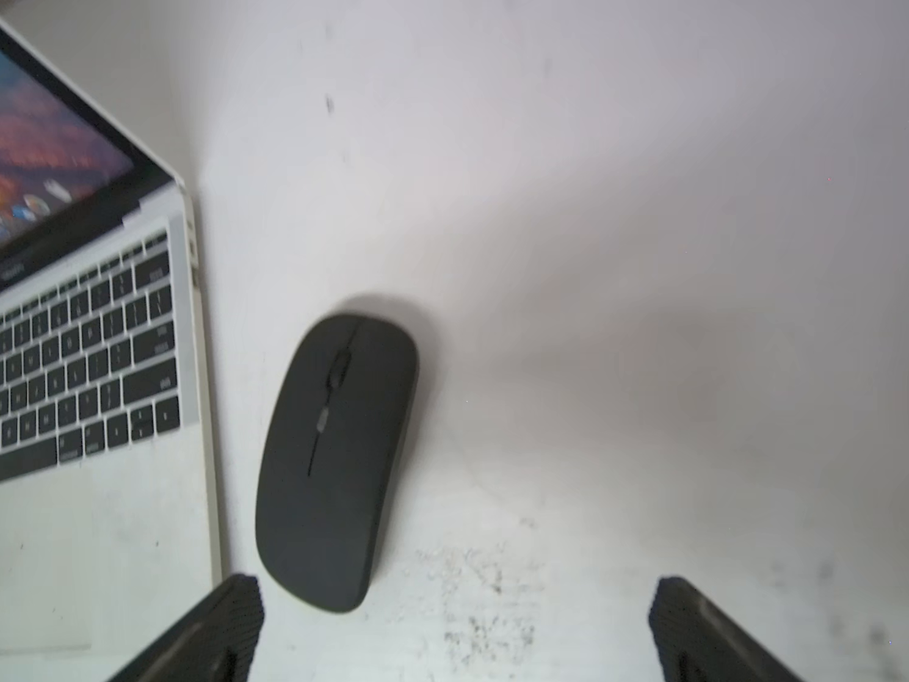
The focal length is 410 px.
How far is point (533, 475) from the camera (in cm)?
15.1
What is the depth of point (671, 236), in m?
0.14
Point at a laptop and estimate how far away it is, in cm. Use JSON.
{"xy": [38, 525], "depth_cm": 24.1}
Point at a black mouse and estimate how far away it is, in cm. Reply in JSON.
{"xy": [347, 390], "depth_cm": 16.2}
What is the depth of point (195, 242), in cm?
22.2
